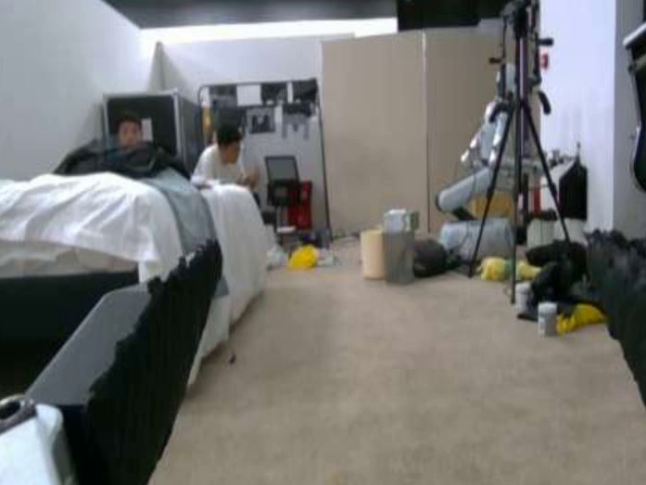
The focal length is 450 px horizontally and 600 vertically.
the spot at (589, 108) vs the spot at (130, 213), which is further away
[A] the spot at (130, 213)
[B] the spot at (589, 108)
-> B
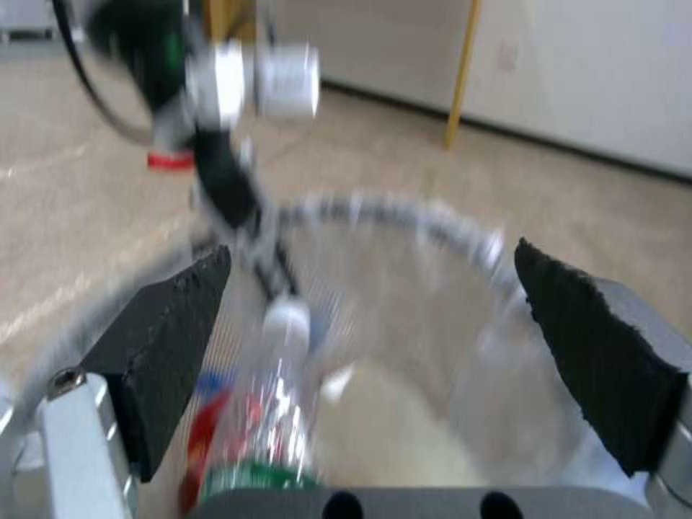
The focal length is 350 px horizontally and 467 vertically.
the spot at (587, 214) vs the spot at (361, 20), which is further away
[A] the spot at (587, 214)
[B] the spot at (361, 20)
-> B
